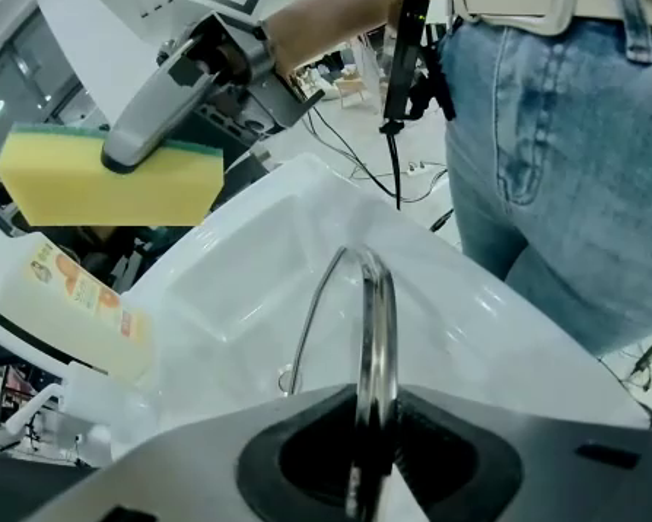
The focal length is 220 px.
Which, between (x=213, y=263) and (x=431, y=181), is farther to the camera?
(x=431, y=181)

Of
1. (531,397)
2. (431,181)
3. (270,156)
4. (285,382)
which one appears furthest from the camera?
(270,156)

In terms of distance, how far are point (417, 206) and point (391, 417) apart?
1327 millimetres

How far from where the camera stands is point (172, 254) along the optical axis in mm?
379

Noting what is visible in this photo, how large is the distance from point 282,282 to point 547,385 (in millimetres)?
400

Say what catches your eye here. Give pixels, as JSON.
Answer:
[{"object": "sponge", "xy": [104, 177]}]

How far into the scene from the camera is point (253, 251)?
1.250 feet

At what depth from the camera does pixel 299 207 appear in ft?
1.173

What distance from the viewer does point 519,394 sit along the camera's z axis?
0.113 meters

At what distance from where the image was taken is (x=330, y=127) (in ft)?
7.631

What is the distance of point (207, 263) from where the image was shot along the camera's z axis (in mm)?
365

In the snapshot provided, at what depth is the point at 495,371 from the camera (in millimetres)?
133

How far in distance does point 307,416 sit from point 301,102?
228mm

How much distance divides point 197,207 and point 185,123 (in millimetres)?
65

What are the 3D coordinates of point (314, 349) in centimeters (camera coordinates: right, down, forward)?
(-2.2, 14.2, 34.3)

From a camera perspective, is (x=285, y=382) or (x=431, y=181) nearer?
(x=285, y=382)

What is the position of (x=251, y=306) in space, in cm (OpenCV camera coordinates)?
(-14.2, 8.5, 41.1)

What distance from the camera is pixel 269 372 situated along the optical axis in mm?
360
